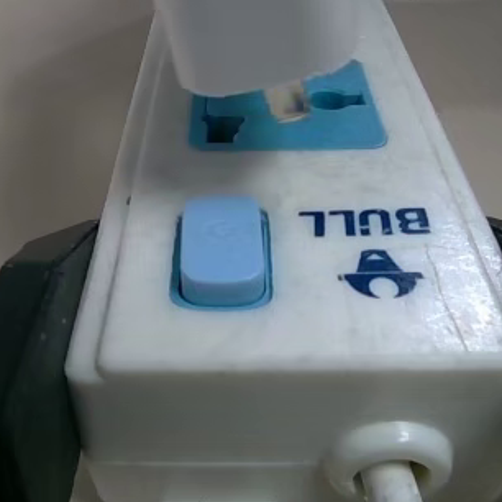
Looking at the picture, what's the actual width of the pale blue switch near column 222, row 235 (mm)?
11 millimetres
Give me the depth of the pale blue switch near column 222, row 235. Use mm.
Close to 85 millimetres.
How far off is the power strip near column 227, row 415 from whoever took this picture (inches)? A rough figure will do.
Looks like 3 inches.
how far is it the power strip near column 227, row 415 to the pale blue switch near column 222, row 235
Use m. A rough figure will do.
roughly 0.02 metres
